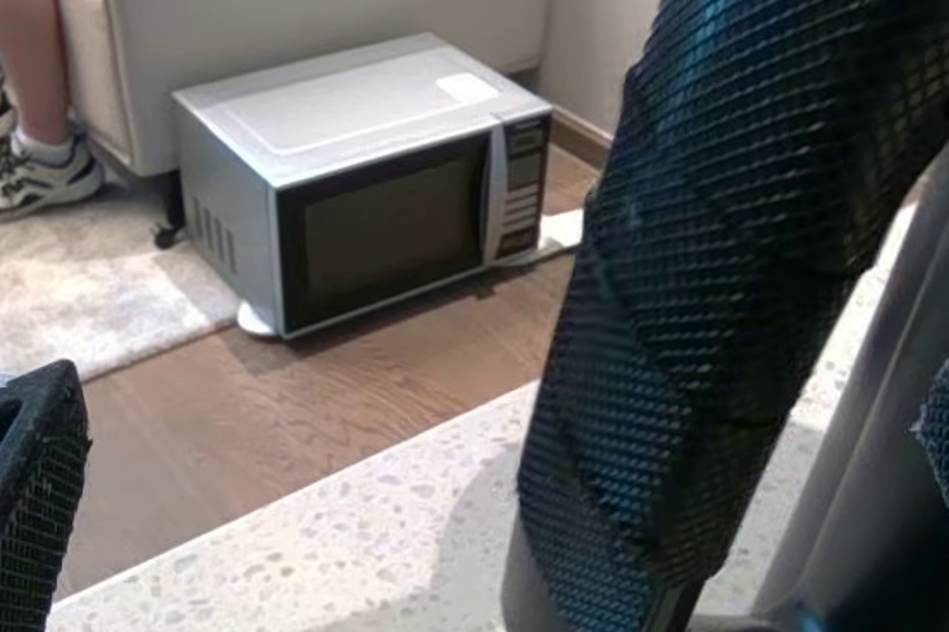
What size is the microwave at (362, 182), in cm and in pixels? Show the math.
Real span ≈ 56.5 cm
Edge pixels: (187, 225), (547, 139)
Span in pixels = sqrt((547 - 187)^2 + (225 - 139)^2) = 370 px
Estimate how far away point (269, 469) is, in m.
1.42
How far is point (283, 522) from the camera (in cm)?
25.7
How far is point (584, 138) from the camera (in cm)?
200.4
